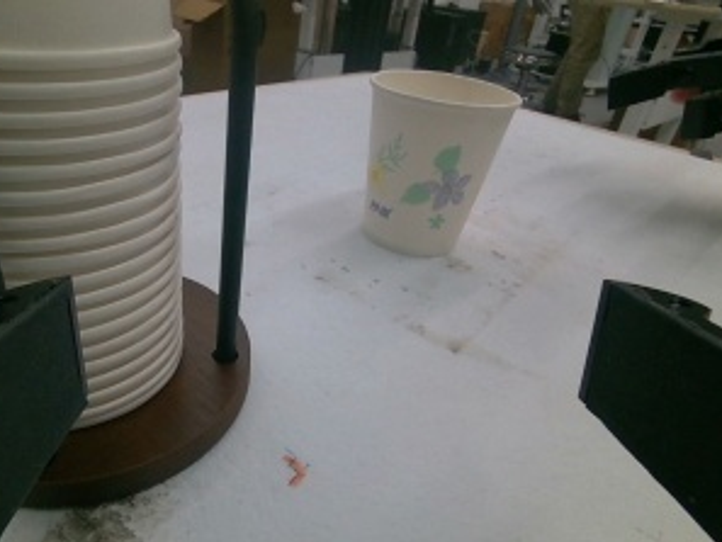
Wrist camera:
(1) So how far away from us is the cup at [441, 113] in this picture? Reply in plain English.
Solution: The camera is 23.1cm from the cup at [441, 113].
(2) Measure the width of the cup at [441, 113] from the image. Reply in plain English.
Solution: 5.7cm, roughly.
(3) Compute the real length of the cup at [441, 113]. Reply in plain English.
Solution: 9.8cm end to end.
